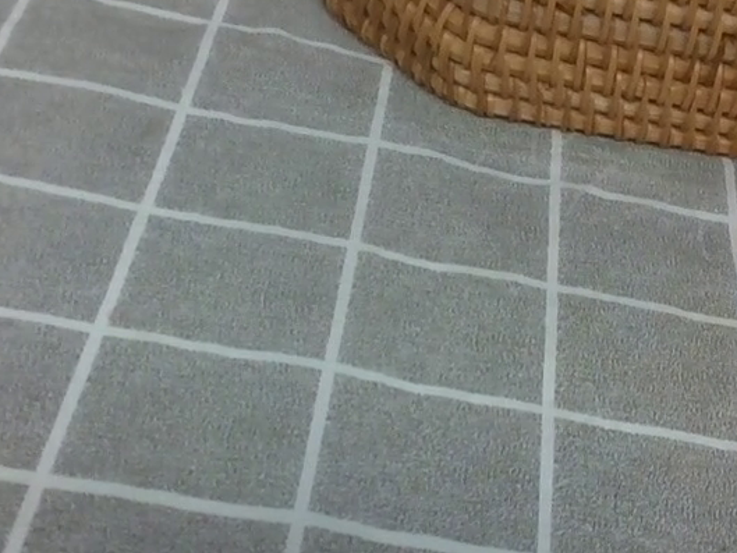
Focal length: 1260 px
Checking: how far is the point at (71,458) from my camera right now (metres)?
0.237 metres
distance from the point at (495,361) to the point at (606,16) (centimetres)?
9.8 centimetres
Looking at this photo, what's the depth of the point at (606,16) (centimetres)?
31.3 centimetres
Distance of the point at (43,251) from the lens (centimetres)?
27.5 centimetres
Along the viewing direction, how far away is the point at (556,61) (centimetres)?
32.2 centimetres
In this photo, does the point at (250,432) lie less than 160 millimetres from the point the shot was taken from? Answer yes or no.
No
